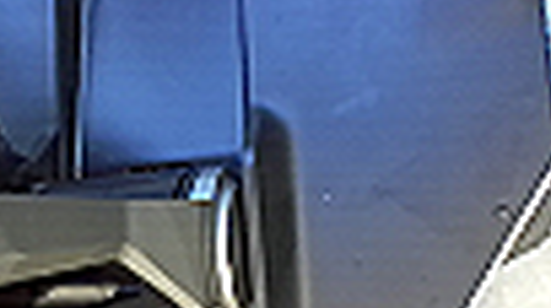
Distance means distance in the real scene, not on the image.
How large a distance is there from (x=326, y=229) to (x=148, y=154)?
6.84 inches

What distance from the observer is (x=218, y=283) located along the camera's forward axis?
1.040ft

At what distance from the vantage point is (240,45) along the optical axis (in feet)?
1.380

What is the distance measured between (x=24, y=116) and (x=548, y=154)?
17.85 inches

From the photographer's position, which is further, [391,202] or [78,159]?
[78,159]

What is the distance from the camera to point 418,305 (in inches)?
14.42

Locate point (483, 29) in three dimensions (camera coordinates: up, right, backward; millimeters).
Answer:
(90, 151, -382)

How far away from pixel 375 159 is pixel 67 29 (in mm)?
316

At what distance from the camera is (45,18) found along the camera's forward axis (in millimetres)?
471

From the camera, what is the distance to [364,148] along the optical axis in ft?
1.271

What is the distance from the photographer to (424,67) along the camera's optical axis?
38.8 centimetres

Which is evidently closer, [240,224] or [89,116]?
[240,224]

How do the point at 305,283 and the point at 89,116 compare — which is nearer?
the point at 305,283

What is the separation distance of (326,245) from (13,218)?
0.256 meters

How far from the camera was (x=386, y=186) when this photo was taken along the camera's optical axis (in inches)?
15.00

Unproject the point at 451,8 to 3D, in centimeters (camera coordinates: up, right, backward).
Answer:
(10.8, 12.9, -38.9)

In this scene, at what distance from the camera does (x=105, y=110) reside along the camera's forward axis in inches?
17.94

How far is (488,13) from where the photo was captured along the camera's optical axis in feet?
1.256

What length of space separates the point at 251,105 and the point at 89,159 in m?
0.170

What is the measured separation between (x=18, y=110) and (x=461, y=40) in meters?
0.403

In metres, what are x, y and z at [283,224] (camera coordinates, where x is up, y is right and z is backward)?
(-0.056, 0.006, -0.387)
